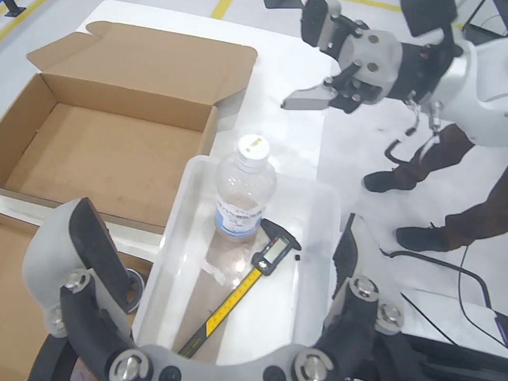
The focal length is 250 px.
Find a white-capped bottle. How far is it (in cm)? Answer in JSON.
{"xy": [246, 176], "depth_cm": 24.7}
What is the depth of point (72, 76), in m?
0.412
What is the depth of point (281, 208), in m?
0.401
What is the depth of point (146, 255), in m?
0.365
